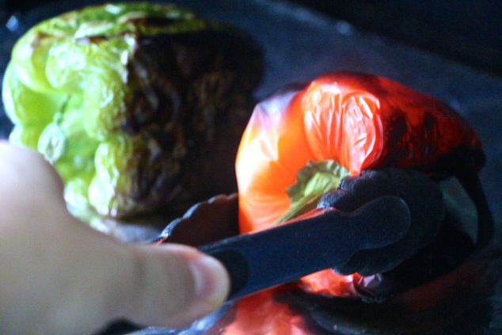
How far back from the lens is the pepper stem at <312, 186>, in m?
0.376 m

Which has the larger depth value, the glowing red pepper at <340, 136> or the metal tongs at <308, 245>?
the glowing red pepper

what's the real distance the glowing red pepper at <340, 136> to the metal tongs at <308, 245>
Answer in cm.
8.0 cm

